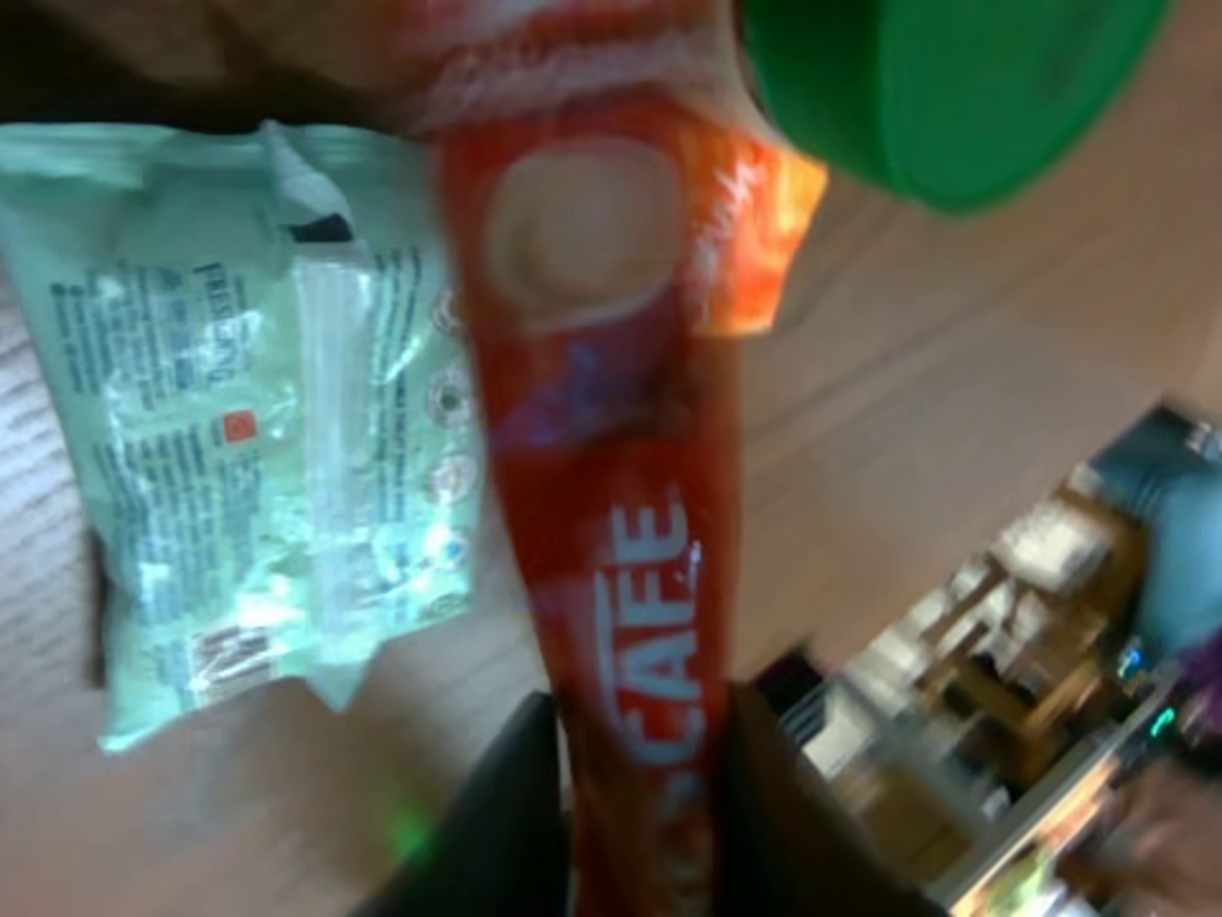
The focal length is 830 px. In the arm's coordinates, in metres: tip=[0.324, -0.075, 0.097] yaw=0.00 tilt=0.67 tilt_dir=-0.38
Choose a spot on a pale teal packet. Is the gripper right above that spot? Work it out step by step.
Pale teal packet: at (227, 258)
Where the gripper would land: (347, 413)
Error right in the picture ≈ -0.012 m
Error up in the picture ≈ 0.033 m
Picture right, in the arm's axes = (cos(yaw), sin(yaw)) = (cos(0.00), sin(0.00)) = (1.000, 0.000)
Picture up, in the arm's axes = (-sin(yaw), cos(yaw)) = (0.000, 1.000)
Move = error right * picture right + error up * picture up = -0.012 * (1.000, 0.000) + 0.033 * (0.000, 1.000) = (-0.012, 0.033) m
Target = tip + move = (0.324, -0.075) + (-0.012, 0.033) = (0.312, -0.042) m
Distance to move = sqrt((-0.012)^2 + 0.033^2) = 0.035 m
Lined up (within 0.02 m)? 0.035 >= 0.02, so no
